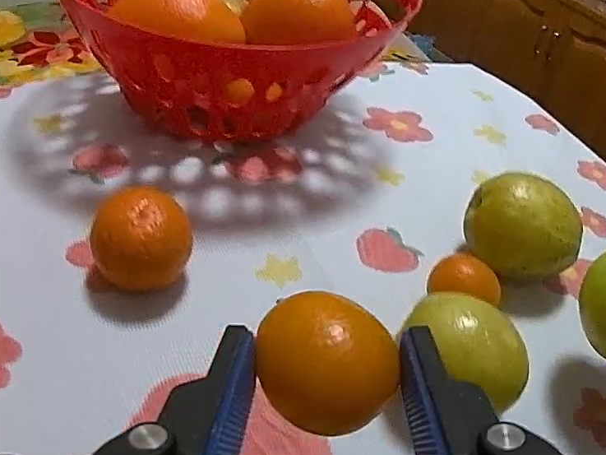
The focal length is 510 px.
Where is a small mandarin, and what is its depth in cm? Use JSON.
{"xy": [463, 278], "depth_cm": 22.4}
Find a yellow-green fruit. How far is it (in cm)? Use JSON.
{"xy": [480, 350], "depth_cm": 16.9}
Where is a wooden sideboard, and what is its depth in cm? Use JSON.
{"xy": [583, 58], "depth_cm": 137.5}
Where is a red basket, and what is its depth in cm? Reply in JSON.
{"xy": [238, 98], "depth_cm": 26.9}
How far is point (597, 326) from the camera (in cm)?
18.6
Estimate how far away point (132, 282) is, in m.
0.198
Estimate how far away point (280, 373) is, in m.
0.110
